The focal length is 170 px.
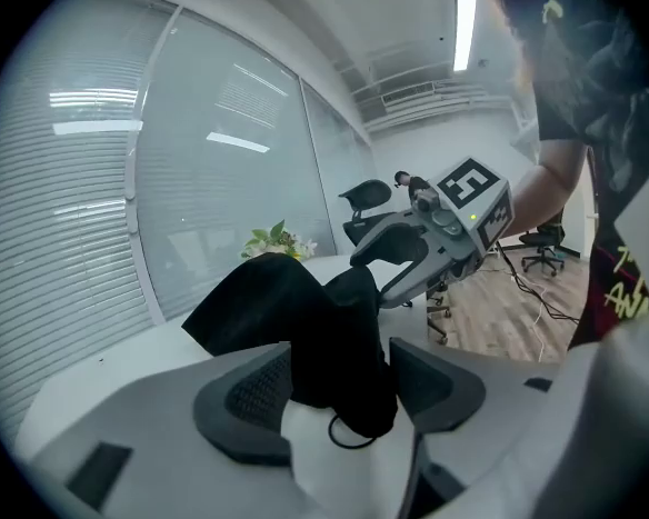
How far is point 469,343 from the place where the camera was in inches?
33.98

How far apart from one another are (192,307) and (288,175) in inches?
32.17

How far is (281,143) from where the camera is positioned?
873mm

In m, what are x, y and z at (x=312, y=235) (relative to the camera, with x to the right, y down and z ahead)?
(-0.075, -0.156, 1.059)

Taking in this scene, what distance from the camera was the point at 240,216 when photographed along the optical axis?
656 mm

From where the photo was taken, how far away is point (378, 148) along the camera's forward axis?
2821 mm

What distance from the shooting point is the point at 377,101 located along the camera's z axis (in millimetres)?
2276

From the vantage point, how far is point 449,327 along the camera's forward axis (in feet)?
3.62

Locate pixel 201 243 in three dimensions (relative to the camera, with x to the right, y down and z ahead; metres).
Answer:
(-0.429, -0.052, 0.517)

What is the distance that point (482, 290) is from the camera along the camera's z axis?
4.510 ft

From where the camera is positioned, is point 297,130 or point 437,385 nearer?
point 437,385

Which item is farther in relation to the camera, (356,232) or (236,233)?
(356,232)

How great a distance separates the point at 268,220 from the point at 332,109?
1.82 meters

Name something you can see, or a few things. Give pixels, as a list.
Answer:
- ceiling strip light [465,30]
- glass wall [201,190]

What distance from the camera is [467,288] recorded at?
1541 mm

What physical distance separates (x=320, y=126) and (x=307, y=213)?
98.1 cm

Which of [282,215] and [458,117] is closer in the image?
[282,215]

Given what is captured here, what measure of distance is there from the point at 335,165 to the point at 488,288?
2.12m
